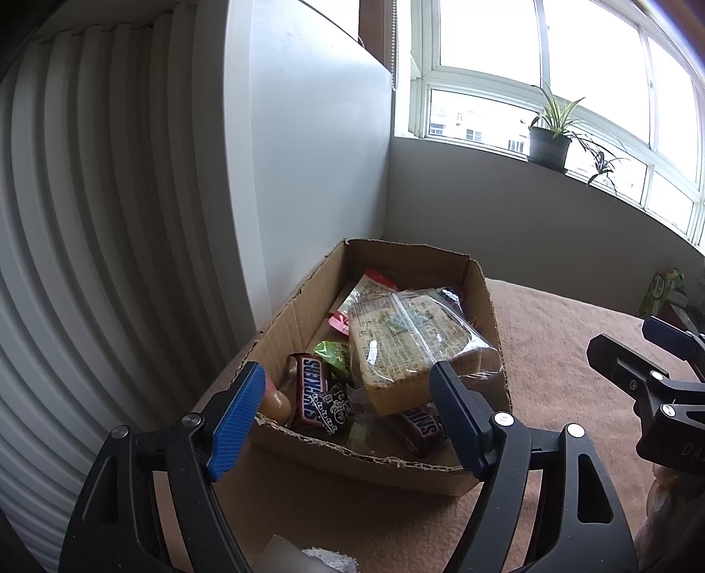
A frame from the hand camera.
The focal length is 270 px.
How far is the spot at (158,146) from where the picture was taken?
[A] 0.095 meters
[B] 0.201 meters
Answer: [B] 0.201 meters
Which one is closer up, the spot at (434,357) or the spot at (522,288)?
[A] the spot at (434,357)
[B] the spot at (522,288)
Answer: [A] the spot at (434,357)
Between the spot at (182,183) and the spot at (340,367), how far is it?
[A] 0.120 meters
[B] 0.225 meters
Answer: [B] 0.225 meters
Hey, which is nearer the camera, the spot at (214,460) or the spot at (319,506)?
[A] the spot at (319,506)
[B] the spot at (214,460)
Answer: [B] the spot at (214,460)
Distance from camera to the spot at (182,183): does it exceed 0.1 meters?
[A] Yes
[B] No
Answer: [A] Yes
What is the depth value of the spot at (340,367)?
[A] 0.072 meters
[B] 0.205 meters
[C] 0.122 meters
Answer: [B] 0.205 meters
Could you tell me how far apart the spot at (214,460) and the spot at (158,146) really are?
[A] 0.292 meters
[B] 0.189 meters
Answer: [A] 0.292 meters
